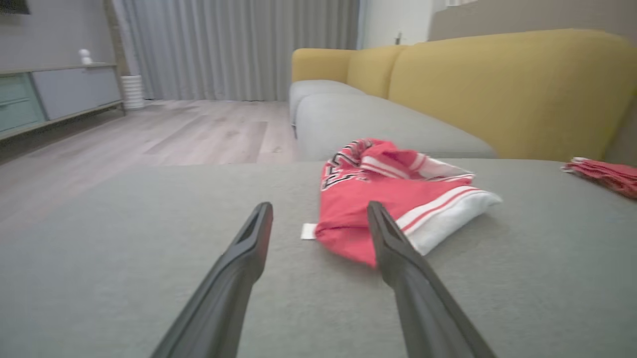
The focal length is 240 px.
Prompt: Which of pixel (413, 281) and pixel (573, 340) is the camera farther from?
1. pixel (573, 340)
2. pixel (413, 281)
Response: 1

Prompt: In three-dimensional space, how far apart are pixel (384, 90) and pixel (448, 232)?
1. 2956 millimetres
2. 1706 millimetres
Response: 2

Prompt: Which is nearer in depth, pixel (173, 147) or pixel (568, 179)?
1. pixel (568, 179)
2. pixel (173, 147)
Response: 1

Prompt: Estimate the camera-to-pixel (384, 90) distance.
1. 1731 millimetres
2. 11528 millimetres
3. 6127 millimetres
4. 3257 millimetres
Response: 1

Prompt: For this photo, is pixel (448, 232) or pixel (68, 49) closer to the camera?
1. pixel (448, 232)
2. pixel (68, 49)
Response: 1

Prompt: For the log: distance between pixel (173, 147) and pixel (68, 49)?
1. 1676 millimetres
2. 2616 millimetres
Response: 1

